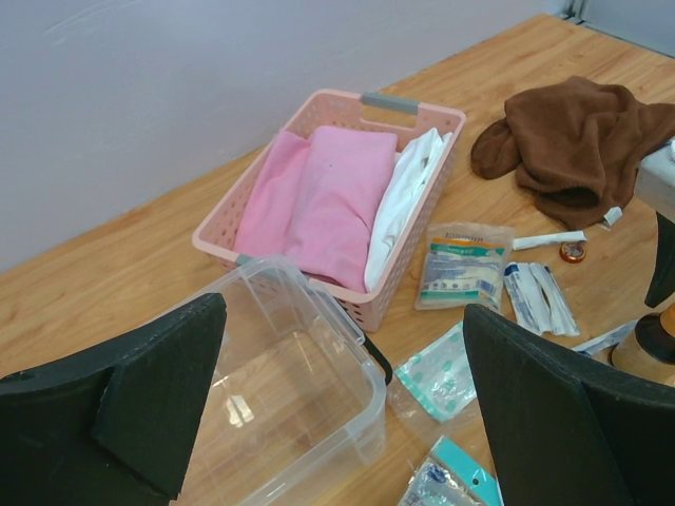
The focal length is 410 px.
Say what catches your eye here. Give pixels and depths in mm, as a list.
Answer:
- pink basket (317, 102): 561 mm
- white sachets (538, 296): 416 mm

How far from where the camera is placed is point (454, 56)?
73.7 cm

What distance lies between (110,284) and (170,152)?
7.69 inches

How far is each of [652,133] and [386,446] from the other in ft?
1.664

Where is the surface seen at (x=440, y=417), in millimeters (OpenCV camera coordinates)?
(86, 143, 365)

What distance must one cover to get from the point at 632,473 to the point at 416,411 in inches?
12.89

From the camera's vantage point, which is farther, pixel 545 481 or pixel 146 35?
pixel 146 35

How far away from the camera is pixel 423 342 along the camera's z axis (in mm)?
414

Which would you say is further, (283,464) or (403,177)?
(403,177)

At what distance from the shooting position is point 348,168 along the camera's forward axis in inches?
18.07

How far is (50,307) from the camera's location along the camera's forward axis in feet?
1.637

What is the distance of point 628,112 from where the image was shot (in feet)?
1.722

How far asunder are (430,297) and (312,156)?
21.4cm

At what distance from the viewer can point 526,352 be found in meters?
0.097

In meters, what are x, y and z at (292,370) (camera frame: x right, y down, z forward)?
(-0.051, 0.114, 0.412)

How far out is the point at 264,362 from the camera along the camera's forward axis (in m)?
0.422

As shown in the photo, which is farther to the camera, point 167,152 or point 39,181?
point 167,152

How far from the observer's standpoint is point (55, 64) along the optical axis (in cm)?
43.8
